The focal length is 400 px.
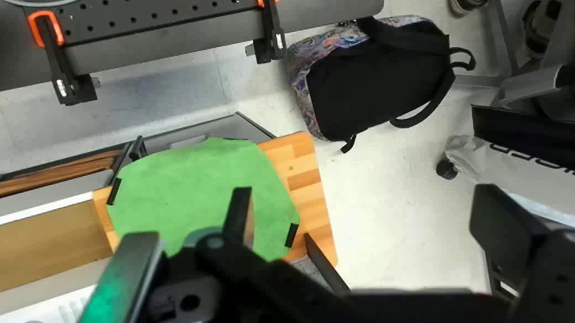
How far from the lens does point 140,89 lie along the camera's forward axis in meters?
1.173

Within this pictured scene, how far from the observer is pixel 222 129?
3.437 ft

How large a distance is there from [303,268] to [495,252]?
2.060 feet

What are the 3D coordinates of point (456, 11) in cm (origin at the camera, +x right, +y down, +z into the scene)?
(55.6, -49.5, 131.7)

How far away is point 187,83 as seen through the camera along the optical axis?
1193mm

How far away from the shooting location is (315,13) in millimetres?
571

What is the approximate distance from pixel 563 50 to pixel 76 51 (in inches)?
38.69

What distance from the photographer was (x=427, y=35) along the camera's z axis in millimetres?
1039

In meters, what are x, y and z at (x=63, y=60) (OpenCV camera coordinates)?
(-0.265, -0.120, 0.483)

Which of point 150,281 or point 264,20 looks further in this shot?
point 264,20

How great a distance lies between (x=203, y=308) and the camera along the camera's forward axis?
0.381 ft

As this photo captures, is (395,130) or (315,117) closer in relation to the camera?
(315,117)

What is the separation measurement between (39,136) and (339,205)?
929 millimetres

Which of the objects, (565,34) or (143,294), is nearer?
(143,294)

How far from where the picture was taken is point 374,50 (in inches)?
42.86

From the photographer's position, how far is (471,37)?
1380 mm

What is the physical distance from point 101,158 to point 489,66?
1288 millimetres

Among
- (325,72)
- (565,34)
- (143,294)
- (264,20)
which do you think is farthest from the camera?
(325,72)

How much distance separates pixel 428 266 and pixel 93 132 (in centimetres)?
125.1

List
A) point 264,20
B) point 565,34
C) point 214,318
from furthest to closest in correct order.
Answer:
point 565,34
point 264,20
point 214,318

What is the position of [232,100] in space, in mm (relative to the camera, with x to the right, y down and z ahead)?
(-166, -187, 1228)

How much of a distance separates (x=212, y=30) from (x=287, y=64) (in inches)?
27.35

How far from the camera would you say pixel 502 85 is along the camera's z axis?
991 millimetres
